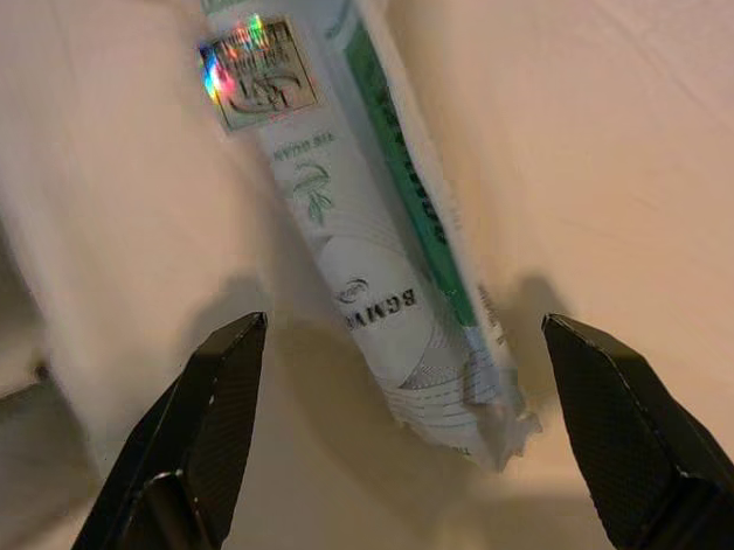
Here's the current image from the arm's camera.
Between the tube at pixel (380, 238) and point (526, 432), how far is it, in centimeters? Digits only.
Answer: 6.2
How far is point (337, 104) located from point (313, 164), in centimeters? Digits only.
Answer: 1.5
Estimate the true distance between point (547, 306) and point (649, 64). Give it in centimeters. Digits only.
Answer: 6.7
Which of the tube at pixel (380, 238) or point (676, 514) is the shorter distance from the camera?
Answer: point (676, 514)
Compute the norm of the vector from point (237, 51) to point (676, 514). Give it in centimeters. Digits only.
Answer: 12.0
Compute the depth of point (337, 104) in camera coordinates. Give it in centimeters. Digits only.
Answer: 11.3
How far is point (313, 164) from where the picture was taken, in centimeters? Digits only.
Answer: 11.3
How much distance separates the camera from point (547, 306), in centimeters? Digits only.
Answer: 12.9
